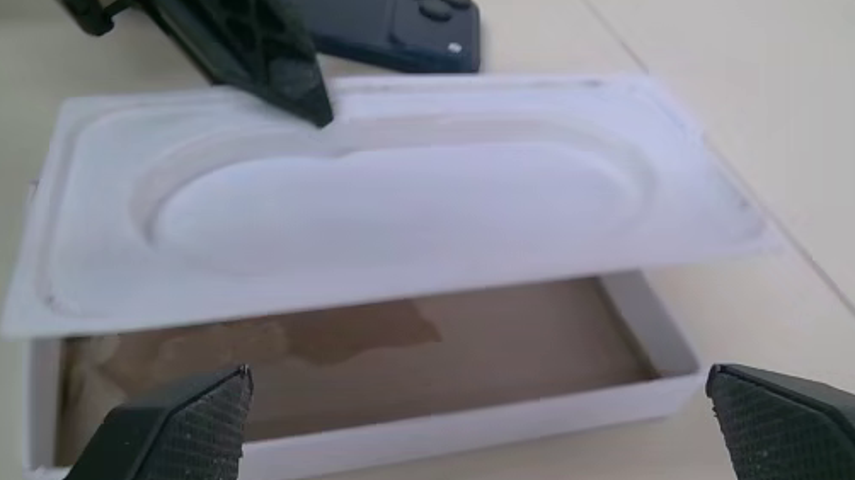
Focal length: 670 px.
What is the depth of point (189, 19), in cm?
18.4
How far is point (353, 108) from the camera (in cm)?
19.0
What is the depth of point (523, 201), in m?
0.18
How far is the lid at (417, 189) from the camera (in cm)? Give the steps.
Physical size ~ 18.6 cm
Edges: (28, 220), (720, 165)
Size in the image = sqrt((720 - 28)**2 + (220 - 165)**2) = 694 px
Depth = focal length * physical size / size in the image = 670 * 18.6 / 694 = 18.0 cm
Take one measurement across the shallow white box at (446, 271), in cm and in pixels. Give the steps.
Physical size ~ 17.7 cm
Edges: (7, 303), (756, 250)
Size in the image = sqrt((756 - 7)**2 + (303 - 250)**2) = 751 px
